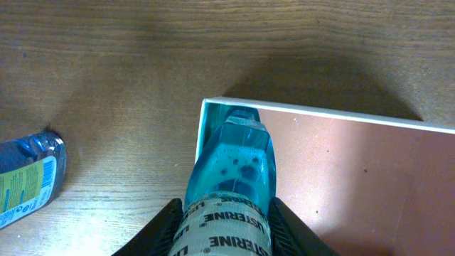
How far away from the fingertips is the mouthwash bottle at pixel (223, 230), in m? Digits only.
0.026
